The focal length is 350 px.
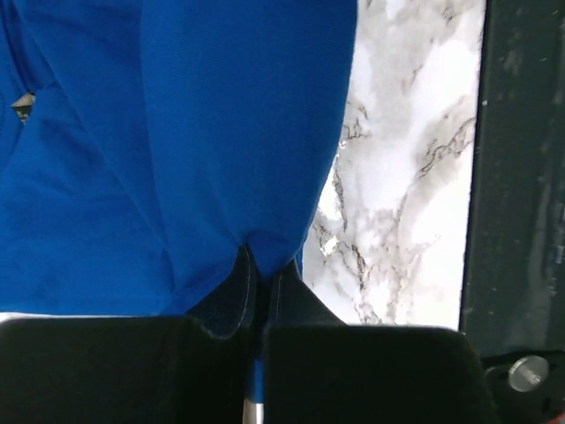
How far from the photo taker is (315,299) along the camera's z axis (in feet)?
0.306

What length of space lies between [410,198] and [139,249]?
14.9 centimetres

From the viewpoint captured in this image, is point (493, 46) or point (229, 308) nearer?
point (229, 308)

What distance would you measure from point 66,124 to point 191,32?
0.267 ft

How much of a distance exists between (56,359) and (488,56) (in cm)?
21.7

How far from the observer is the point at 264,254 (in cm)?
12.4

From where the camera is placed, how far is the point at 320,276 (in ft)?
0.660

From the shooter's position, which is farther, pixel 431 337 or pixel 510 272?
pixel 510 272

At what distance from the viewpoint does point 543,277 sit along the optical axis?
225 mm

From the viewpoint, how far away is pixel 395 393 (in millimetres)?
29

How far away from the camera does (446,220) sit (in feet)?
0.667

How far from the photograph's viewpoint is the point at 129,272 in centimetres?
17.6

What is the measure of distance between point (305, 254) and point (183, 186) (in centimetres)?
8.5

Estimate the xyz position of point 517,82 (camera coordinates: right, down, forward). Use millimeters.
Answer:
(126, -72, 185)

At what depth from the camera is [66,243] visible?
0.565 ft

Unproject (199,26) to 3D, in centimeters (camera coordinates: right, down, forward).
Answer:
(-2.9, -6.3, 11.4)

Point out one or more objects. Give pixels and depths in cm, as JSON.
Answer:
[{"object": "t-shirt", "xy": [177, 132], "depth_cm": 12.8}]

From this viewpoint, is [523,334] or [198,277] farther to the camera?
[523,334]
